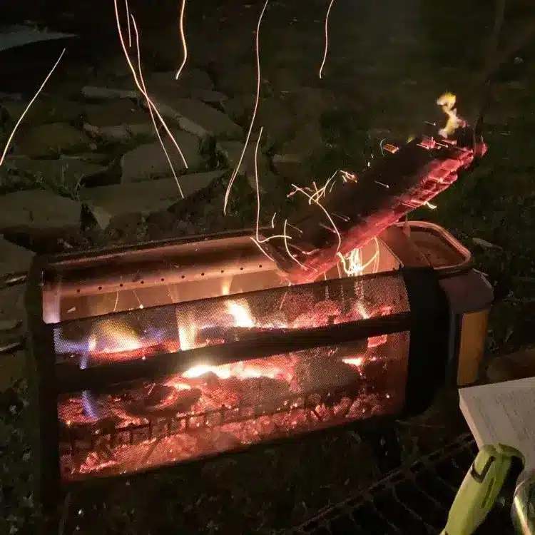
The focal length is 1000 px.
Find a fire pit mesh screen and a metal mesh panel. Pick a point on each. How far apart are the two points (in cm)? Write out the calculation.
Fire pit mesh screen: at (234, 383), depth ~ 141.1 cm
Metal mesh panel: at (227, 319), depth ~ 133.1 cm
Difference in the image plane ~ 9.5 cm
Depth difference = 141.1 - 133.1 = 8.0 cm
Total distance = sqrt(difference in the image plane**2 + depth difference**2) = sqrt(9.5**2 + 8.0**2) = 12.4 cm
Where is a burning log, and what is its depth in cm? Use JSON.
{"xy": [369, 204], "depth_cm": 145.4}
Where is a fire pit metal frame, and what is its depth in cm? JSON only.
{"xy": [417, 372], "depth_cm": 139.4}
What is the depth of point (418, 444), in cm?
160.4
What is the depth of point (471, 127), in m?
1.445
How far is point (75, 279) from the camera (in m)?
1.430
